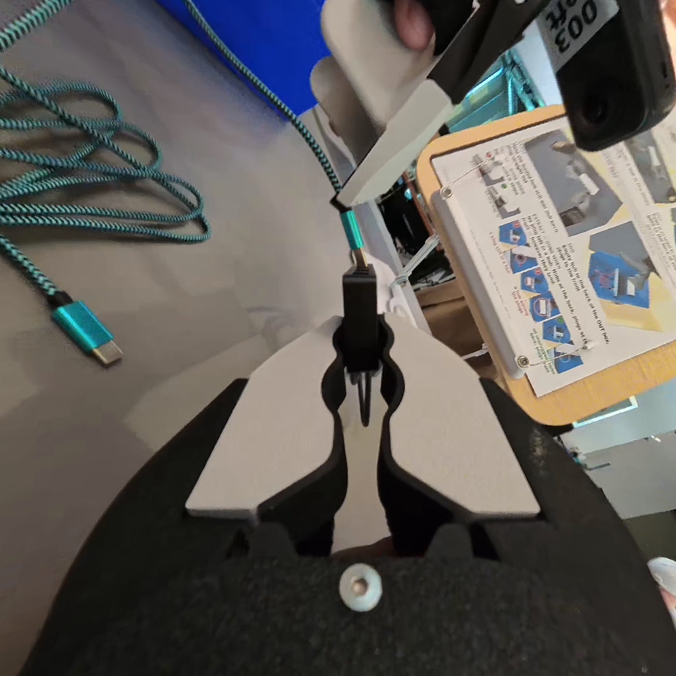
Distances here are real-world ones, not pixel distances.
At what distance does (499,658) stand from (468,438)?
0.040m

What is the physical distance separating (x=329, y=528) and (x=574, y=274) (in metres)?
0.357

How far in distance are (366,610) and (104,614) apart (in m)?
0.037

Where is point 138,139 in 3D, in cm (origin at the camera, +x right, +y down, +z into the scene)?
(-11.2, -11.3, 21.3)

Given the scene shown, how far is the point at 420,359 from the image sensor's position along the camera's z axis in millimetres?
100

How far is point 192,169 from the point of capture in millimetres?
244

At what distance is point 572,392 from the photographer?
1.111 feet

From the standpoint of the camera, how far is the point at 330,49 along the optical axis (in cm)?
13.5

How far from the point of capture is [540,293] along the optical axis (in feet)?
1.169

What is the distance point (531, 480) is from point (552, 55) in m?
0.229

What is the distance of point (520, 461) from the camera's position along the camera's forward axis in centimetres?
6.8

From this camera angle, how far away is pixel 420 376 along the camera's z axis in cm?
9.3

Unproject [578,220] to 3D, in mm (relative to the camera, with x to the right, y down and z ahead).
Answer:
(271, -130, 372)

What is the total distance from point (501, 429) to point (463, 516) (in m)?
0.025

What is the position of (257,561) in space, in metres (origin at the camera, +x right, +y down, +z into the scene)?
(-0.012, 0.034, 0.053)

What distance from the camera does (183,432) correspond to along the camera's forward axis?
0.264ft

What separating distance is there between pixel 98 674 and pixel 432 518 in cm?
5.2

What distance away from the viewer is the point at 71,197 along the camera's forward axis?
0.162 m
